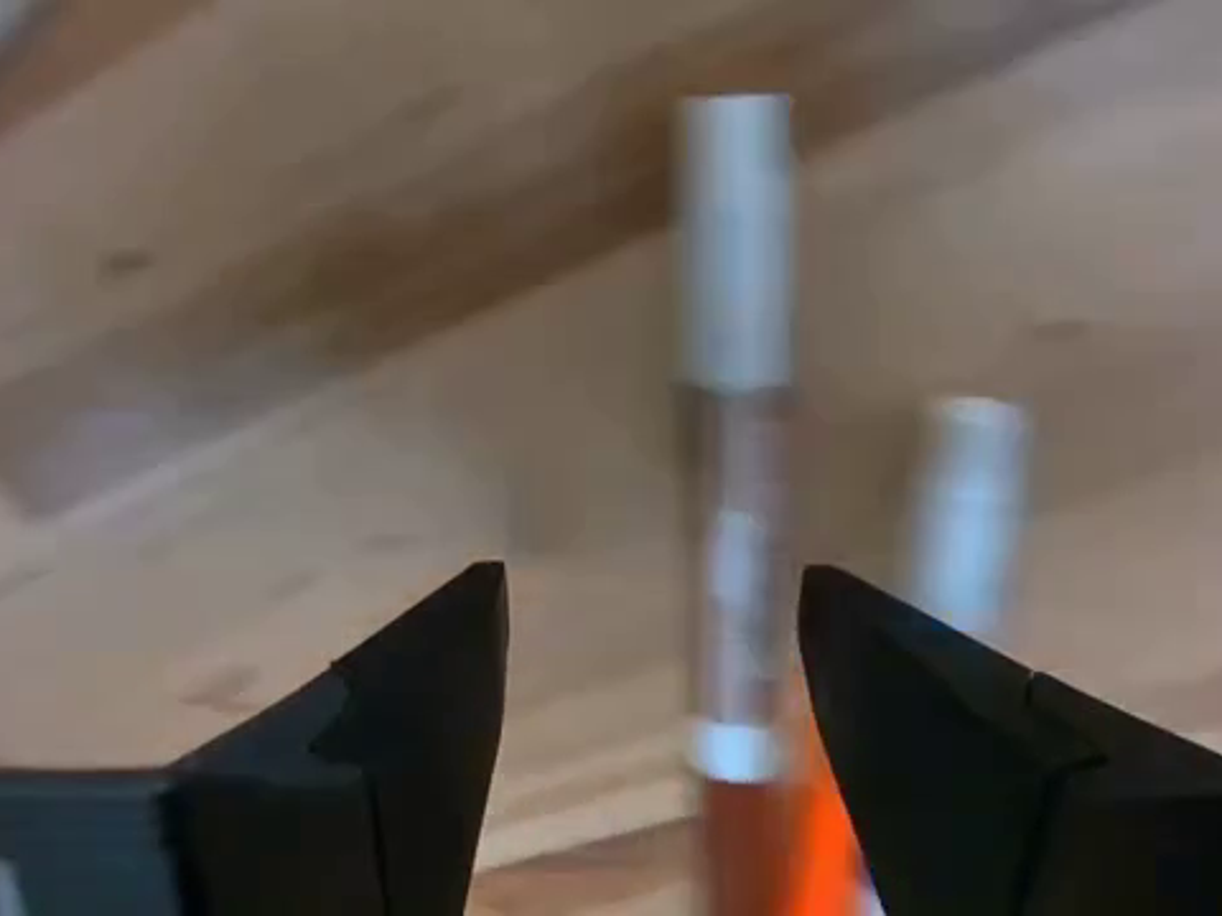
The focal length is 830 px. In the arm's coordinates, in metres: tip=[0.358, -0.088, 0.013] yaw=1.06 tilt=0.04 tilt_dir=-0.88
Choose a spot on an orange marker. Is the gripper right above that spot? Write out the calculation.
Orange marker: at (739, 545)
Where the gripper would land: (664, 576)
Error right in the image ≈ 0.010 m
Error up in the image ≈ 0.005 m
Image right, in the arm's axes = (cos(yaw), sin(yaw)) = (cos(1.06), sin(1.06)) = (0.489, 0.872)
Image up, in the arm's axes = (-sin(yaw), cos(yaw)) = (-0.872, 0.489)
Move = error right × image right + error up × image up = 0.010 × (0.489, 0.872) + 0.005 × (-0.872, 0.489) = (0.001, 0.011) m
Target = tip + move = (0.358, -0.088) + (0.001, 0.011) = (0.359, -0.077) m
Distance to move = √(0.001² + 0.011²) = 0.011 m
Lined up (within 0.02 m)? 0.011 < 0.02, so yes
